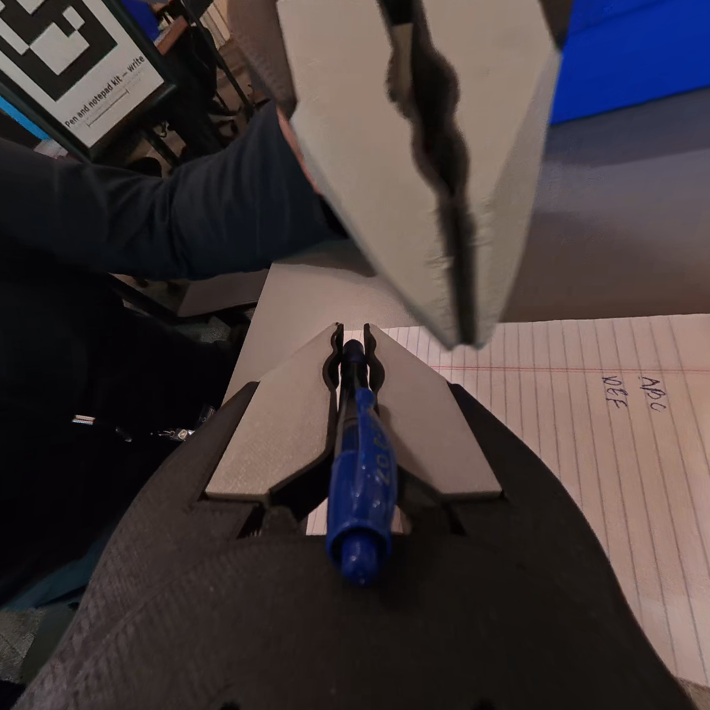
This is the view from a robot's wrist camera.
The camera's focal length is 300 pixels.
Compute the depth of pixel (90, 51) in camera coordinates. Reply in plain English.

Maybe 49.4 centimetres.

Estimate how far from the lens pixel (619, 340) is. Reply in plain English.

Around 13.6 centimetres.

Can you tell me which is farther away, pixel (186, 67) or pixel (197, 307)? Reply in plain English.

Pixel (186, 67), I'd say.

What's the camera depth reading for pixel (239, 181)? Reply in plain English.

Estimated at 24.2 centimetres.

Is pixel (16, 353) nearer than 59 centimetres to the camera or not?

Yes

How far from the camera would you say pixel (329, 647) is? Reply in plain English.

4.1 centimetres from the camera.

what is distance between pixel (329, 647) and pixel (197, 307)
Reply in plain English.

It's about 61.7 centimetres.

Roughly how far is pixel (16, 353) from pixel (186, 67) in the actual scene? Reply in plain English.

roughly 189.8 centimetres

